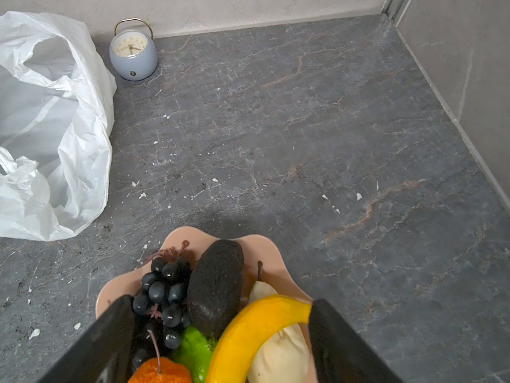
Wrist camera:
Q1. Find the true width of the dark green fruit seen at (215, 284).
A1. 4.8 centimeters

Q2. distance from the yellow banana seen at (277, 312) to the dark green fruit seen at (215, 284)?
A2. 5.7 centimeters

